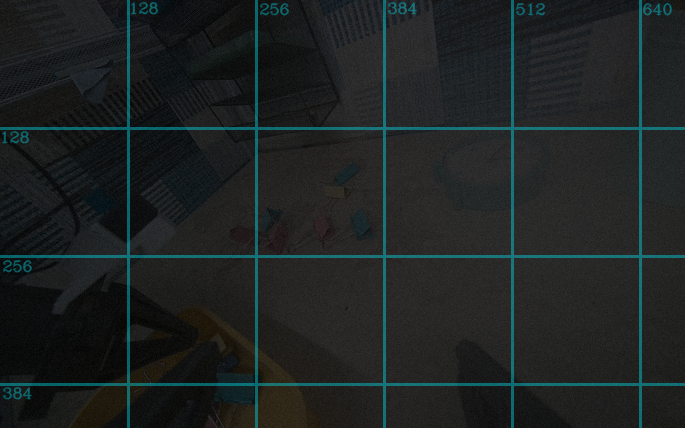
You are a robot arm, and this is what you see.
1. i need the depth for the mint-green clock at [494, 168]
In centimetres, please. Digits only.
33.3
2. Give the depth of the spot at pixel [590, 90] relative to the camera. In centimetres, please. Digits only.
41.4
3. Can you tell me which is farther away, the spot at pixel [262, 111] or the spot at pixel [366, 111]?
spot at pixel [262, 111]
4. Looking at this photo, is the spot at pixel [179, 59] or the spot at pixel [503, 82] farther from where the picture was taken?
spot at pixel [179, 59]
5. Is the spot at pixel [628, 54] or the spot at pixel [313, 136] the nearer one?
spot at pixel [628, 54]
